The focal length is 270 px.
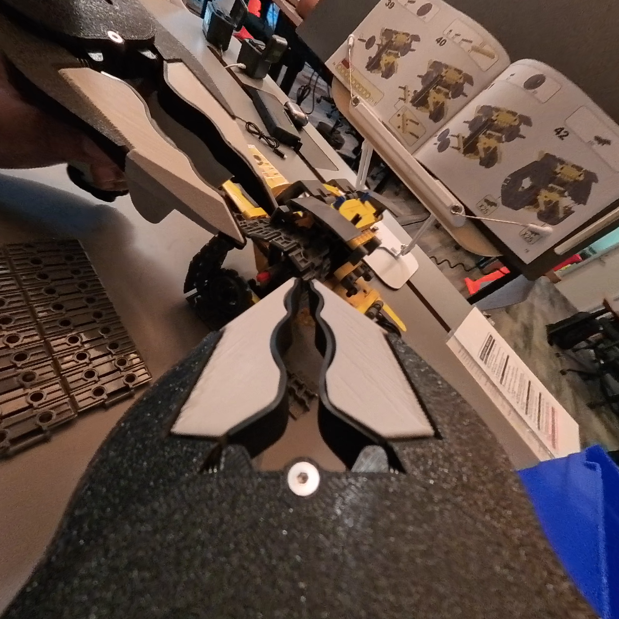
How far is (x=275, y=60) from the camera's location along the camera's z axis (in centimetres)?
61.0

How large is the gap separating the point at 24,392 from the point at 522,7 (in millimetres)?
528

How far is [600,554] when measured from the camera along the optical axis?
0.159 metres

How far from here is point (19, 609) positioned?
4.0 cm

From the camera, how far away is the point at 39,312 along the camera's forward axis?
0.159 meters

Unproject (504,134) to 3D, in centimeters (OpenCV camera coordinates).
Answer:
(20.3, -18.1, 27.9)

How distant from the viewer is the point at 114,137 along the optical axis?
11.9cm

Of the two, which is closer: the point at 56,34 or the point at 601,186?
the point at 56,34

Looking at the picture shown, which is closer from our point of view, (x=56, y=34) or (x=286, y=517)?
(x=286, y=517)

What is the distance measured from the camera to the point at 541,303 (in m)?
4.371

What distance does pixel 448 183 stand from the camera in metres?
0.306

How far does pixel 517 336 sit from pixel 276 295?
357.2 centimetres

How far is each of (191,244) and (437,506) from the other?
265 mm

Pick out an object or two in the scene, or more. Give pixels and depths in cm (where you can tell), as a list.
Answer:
- open instruction booklet (474, 108): 29.2 cm
- vehicle (349, 209)

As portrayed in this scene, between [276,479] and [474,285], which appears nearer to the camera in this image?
[276,479]

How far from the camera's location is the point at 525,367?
53.5cm

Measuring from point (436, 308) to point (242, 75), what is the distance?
0.642 meters

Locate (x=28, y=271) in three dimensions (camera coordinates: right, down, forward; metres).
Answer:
(-0.174, -0.023, 0.167)
